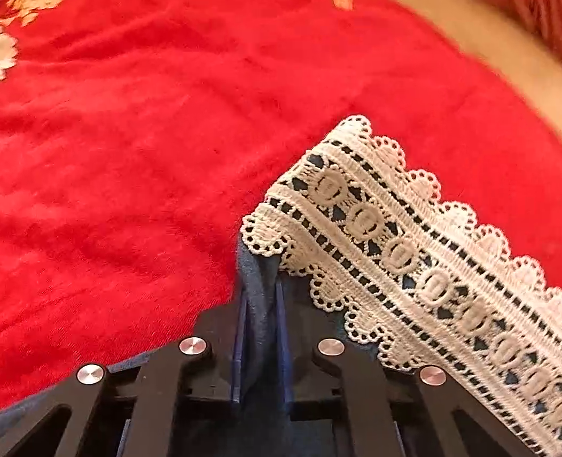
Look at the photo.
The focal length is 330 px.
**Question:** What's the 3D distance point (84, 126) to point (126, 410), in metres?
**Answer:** 0.15

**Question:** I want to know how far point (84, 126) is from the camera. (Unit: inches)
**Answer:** 6

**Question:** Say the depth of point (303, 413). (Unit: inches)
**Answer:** 3

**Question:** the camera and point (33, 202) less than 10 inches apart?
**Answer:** yes

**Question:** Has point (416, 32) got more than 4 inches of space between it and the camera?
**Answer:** yes

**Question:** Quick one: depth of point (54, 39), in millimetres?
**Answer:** 176

